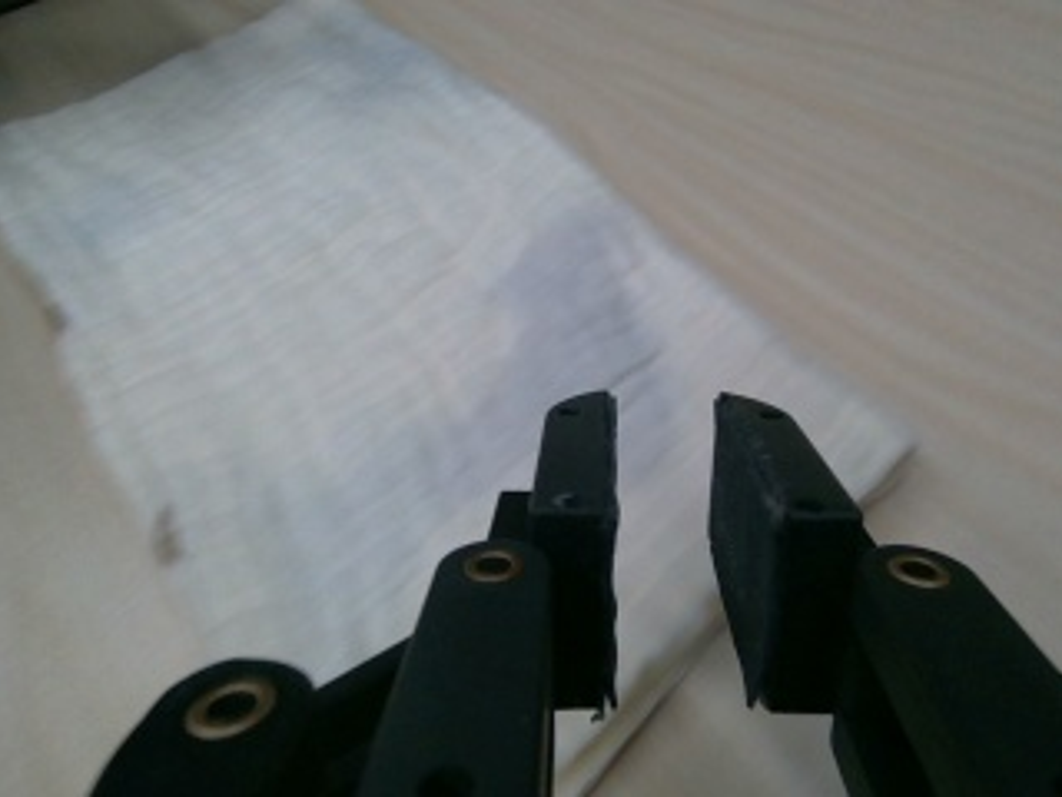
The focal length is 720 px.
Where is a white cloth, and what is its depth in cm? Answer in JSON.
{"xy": [333, 257], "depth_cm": 21.3}
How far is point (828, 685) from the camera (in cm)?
7.5
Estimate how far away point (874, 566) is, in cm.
7.0
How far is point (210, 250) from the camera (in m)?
0.22
